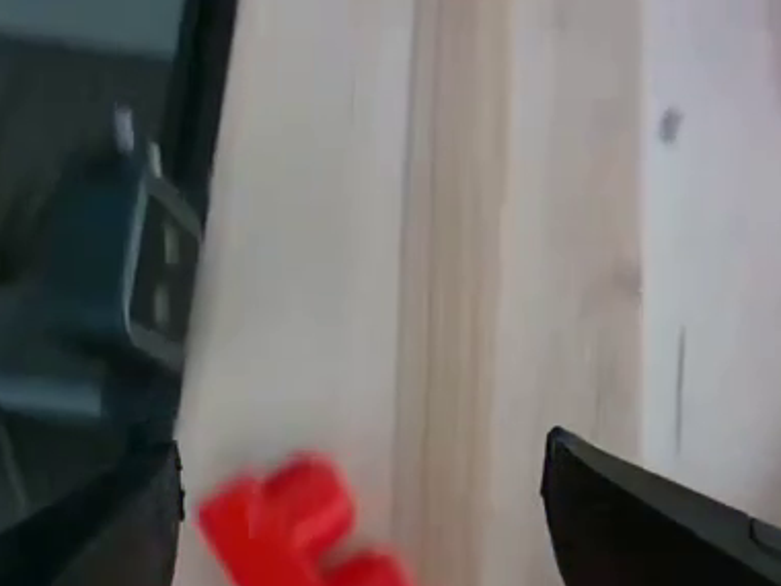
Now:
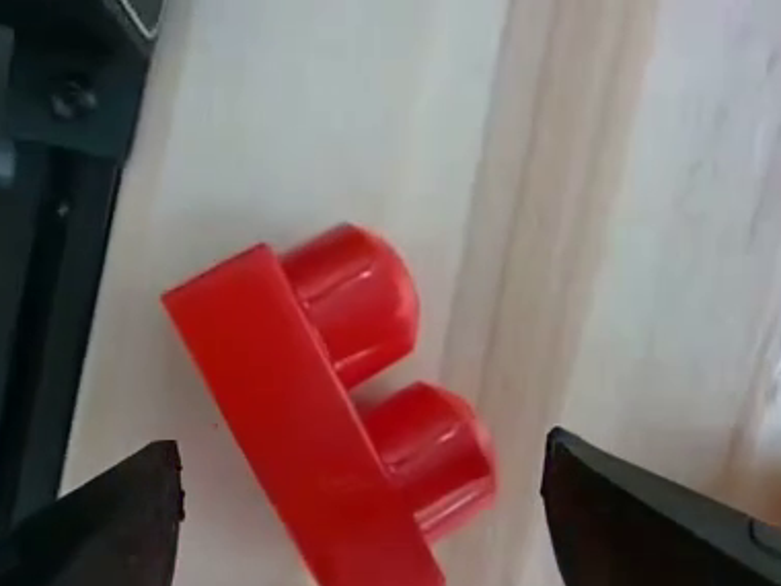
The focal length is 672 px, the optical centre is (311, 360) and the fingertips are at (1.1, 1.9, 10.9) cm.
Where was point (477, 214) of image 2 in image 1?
[400, 431]
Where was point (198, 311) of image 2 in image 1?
[213, 519]
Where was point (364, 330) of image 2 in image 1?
[320, 519]
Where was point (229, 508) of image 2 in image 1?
out of view
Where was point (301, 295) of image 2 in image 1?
[277, 503]
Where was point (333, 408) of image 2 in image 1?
[305, 576]
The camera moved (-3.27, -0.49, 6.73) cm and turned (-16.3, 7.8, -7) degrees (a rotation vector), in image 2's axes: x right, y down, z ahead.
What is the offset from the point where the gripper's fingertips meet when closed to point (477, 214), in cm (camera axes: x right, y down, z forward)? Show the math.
In image 1: (400, 431)
Lens distortion: small
Corrected for the turn = (400, 431) rotated by (16.3, -7.8, 7) degrees = (310, 243)
Parallax in x = 310 - 477 = -167 px
Pixels from centre = 310 - 311 = -1 px
Depth = (focal length * move right - pixels from centre * move ahead) / parallax = (672 * (-3.27) - (-1) * 6.73) / (-167) = (-2197.44 - (-6.73)) / (-167) = -2190.71 / (-167) = 13.1 cm
Right of the camera = (x - centre x) * depth / focal length = (477 - 311) * 13.1 / 672 = 3.2 cm
Down from the camera = (y - centre y) * depth / focal length = (214 - 360) * 13.1 / 672 = -2.8 cm
From the fingertips = (right, down, depth) - fingertips = (3.2, -2.8, 13.1) - (1.1, 1.9, 10.9) = (2.1, -4.7, 2.2) cm
Between the fingers? no
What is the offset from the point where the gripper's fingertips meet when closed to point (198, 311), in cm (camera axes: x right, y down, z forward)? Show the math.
In image 1: (213, 519)
Lens distortion: small
Corrected for the turn = (213, 519) rotated by (16.3, -7.8, 7) degrees = (113, 308)
Parallax in x = 113 - 198 = -85 px
Pixels from centre = 113 - 311 = -198 px
Depth = (focal length * move right - pixels from centre * move ahead) / parallax = (672 * (-3.27) - (-198) * 6.73) / (-85) = (-2197.44 - (-1332.54)) / (-85) = -864.9 / (-85) = 10.2 cm
Right of the camera = (x - centre x) * depth / focal length = (198 - 311) * 10.2 / 672 = -1.7 cm
Down from the camera = (y - centre y) * depth / focal length = (311 - 360) * 10.2 / 672 = -0.7 cm
From the fingertips = (right, down, depth) - fingertips = (-1.7, -0.7, 10.2) - (1.1, 1.9, 10.9) = (-2.8, -2.6, -0.7) cm
Between the fingers? no
